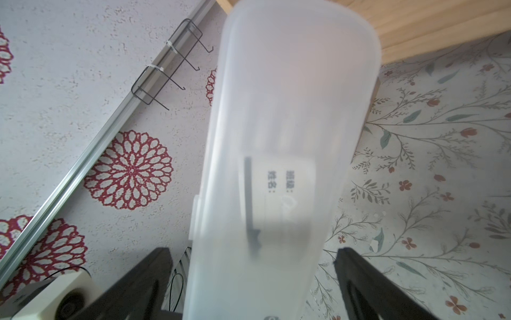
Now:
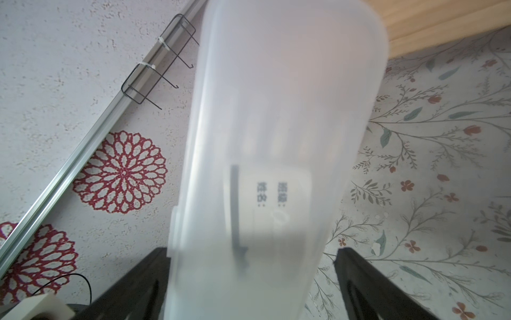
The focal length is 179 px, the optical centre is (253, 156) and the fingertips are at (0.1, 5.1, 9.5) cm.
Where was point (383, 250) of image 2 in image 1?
[380, 246]
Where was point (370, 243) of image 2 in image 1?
[368, 240]
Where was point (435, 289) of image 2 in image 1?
[429, 284]
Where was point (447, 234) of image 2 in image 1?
[442, 231]
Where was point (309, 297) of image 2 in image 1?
[310, 292]
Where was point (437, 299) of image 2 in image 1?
[431, 293]
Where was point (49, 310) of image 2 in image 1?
[83, 285]
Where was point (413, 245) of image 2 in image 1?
[410, 242]
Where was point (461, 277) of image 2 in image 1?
[454, 272]
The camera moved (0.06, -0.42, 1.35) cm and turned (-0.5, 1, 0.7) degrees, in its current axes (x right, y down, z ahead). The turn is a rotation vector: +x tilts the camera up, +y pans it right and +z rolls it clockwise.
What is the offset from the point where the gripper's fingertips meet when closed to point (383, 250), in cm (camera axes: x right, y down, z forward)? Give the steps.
Same point in image 1: (380, 246)
Lens distortion: small
With the camera's turn undone = (380, 246) rotated by (0.5, -1, -0.7) degrees = (376, 241)
Parallax in y = 241 − 250 = -9 px, too small to triangulate
Depth ≈ 24.8 cm
Right of the camera ≈ 18.1 cm
Down from the camera ≈ 12.1 cm
Offset = (right, down, depth) − fingertips = (18.1, 12.1, 24.8) − (0.1, 5.1, 9.5) = (18.0, 7.0, 15.3) cm
Between the fingers? no
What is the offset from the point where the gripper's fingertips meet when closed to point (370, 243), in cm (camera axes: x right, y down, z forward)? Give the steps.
Same point in image 1: (368, 240)
Lens distortion: small
With the camera's turn undone = (368, 240) rotated by (0.5, -1, -0.7) degrees = (364, 236)
Parallax in y = 236 − 243 = -7 px, too small to triangulate
Depth ≈ 26.2 cm
Right of the camera ≈ 17.2 cm
Down from the camera ≈ 11.8 cm
Offset = (right, down, depth) − fingertips = (17.2, 11.8, 26.2) − (0.1, 5.1, 9.5) = (17.1, 6.7, 16.7) cm
Between the fingers? no
